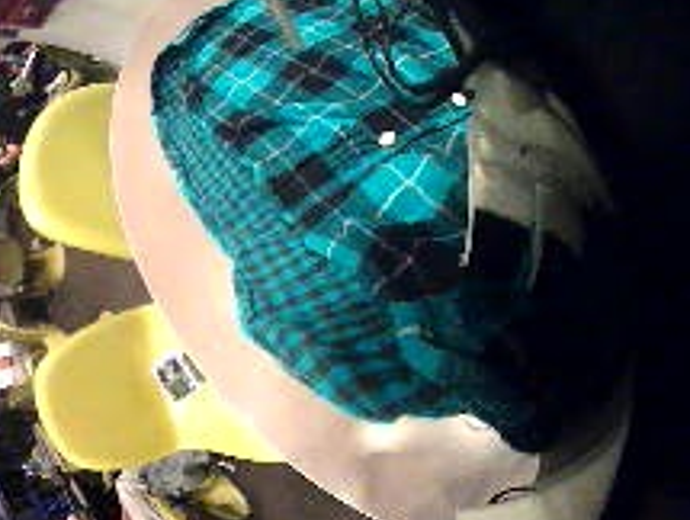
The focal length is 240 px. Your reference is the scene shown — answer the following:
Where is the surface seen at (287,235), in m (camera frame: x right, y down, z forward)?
(-0.039, -0.017, 0.173)

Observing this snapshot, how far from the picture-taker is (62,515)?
111mm

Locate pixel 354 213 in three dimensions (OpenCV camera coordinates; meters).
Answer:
(0.007, -0.029, 0.167)

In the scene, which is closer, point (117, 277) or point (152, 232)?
point (152, 232)

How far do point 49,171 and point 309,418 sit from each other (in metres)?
0.557

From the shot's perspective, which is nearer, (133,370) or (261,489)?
(133,370)

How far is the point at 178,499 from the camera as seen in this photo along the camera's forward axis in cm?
59.2

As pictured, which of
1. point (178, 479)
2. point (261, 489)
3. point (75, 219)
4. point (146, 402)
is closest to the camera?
point (75, 219)

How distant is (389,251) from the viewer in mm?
163

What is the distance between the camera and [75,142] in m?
0.263

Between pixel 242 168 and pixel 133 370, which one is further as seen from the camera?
pixel 133 370

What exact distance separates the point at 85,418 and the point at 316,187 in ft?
2.386

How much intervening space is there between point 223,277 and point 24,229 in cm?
428.7

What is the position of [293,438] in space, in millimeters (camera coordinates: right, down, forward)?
(-28, 141, 162)

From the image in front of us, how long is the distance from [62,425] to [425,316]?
2.473 feet

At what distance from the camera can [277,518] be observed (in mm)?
846

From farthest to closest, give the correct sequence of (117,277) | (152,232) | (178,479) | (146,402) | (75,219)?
(117,277) > (178,479) > (146,402) > (75,219) > (152,232)

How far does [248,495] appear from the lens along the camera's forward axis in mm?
876

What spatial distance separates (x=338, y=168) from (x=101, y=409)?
74.2cm

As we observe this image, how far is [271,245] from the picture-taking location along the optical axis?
0.566ft

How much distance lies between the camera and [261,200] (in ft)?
0.571

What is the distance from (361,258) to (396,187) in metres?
0.049

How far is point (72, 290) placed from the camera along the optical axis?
121.6 cm
